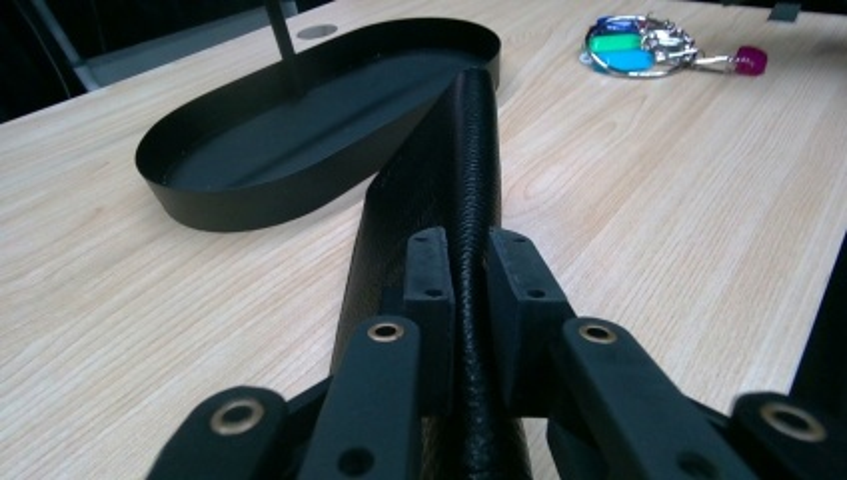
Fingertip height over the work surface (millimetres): 77
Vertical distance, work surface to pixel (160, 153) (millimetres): 16
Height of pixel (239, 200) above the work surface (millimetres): 23
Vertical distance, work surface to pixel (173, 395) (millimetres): 0
